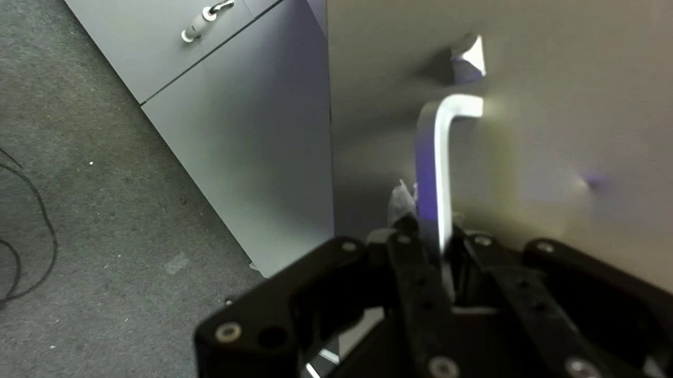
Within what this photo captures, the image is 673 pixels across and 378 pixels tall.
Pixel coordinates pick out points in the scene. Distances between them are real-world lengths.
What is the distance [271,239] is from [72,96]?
59.2 cm

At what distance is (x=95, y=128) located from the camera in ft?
3.147

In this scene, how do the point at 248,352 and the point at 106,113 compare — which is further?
the point at 106,113

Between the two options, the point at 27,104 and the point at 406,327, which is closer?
the point at 406,327

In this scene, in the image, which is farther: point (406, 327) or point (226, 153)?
point (226, 153)

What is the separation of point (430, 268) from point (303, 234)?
704 mm

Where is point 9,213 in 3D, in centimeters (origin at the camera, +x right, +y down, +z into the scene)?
(-74.1, 5.9, 86.9)

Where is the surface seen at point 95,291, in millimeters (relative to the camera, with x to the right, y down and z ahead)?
(-608, 260, 963)

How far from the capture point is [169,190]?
105.8 centimetres

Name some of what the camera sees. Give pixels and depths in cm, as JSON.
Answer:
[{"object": "silver bar handle", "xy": [431, 168], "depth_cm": 13.3}]

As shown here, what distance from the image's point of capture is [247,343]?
81 mm

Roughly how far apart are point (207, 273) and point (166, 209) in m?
0.224

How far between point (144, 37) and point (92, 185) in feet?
1.453

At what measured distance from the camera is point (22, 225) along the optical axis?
882 millimetres

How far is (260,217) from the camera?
88.9 cm

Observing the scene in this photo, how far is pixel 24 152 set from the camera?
88.3 centimetres

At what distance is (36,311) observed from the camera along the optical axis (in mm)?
892

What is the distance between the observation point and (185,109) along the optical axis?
795 mm
